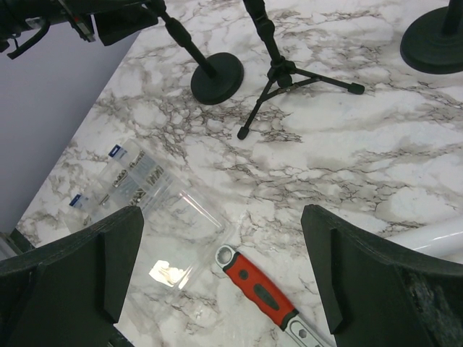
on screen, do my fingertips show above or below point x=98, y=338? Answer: In the shot, the fingertips are above point x=98, y=338.
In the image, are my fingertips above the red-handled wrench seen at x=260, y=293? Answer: Yes.
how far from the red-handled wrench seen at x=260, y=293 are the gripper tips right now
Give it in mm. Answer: Close to 241 millimeters.
